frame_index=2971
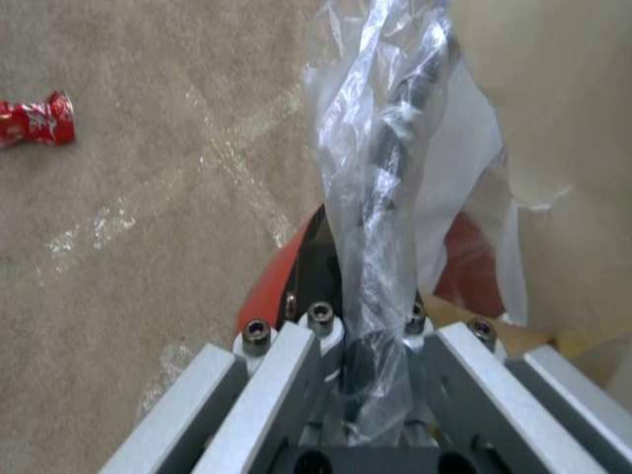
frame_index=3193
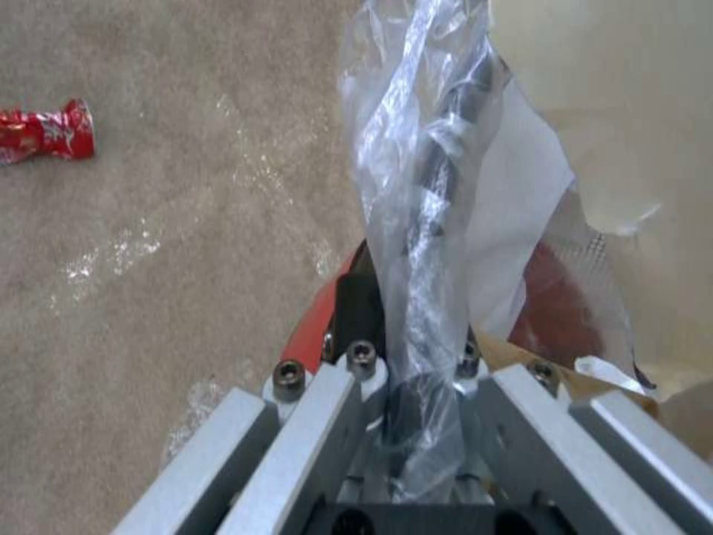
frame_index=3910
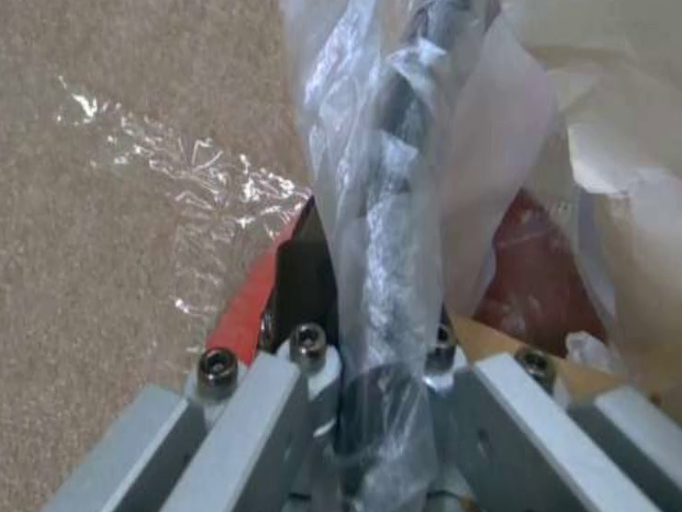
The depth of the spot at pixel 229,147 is 36.3 cm.
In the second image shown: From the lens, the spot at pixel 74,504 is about 35.6 cm away.
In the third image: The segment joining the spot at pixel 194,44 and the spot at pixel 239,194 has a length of 10.4 cm.
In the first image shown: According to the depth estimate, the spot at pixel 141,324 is 42.0 cm from the camera.
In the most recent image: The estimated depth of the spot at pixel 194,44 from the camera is 36.5 cm.
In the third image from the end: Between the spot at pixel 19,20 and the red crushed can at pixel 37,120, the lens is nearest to the red crushed can at pixel 37,120.
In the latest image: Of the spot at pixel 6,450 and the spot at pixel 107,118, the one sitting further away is the spot at pixel 107,118.
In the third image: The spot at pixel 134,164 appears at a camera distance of 32.5 cm.
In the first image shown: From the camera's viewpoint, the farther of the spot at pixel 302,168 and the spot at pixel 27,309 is the spot at pixel 302,168.
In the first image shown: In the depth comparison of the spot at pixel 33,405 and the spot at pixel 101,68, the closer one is the spot at pixel 33,405.
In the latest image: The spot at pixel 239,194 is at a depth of 35.9 cm.
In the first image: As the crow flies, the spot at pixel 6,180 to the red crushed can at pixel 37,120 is 7.5 cm.
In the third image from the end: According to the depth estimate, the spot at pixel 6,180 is 43.4 cm from the camera.
